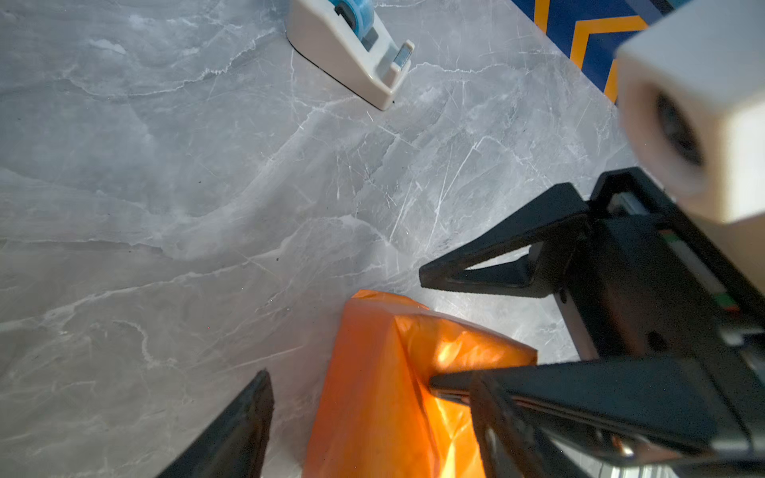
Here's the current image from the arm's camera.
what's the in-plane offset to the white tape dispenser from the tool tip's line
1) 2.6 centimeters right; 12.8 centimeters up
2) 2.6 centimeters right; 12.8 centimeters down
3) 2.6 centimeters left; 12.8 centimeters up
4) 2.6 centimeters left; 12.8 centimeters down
3)
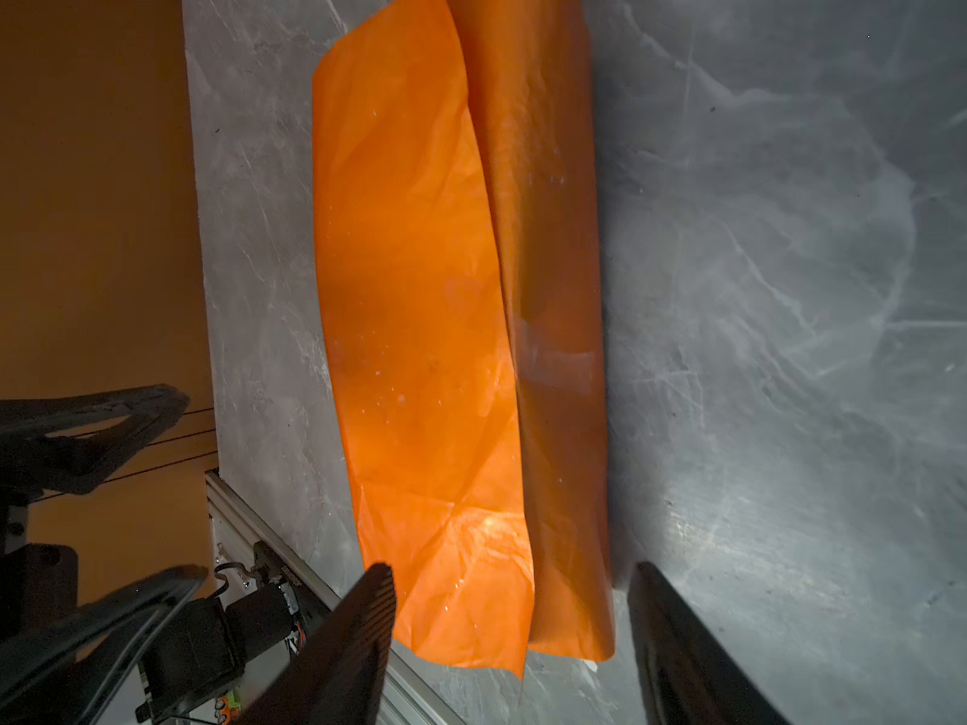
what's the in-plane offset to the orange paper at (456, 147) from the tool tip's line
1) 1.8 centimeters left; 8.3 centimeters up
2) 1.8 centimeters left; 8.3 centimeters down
1)
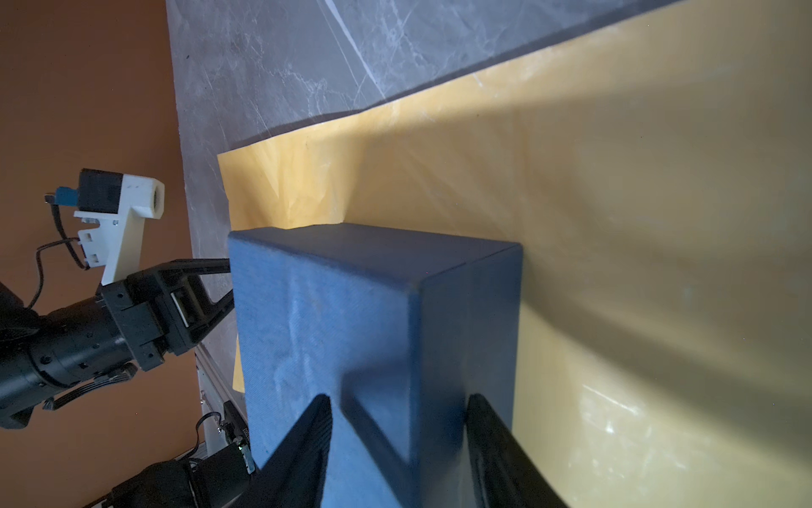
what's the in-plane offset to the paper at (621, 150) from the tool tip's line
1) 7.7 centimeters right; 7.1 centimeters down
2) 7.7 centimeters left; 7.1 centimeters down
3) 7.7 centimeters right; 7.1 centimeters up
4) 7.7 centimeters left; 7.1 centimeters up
3)
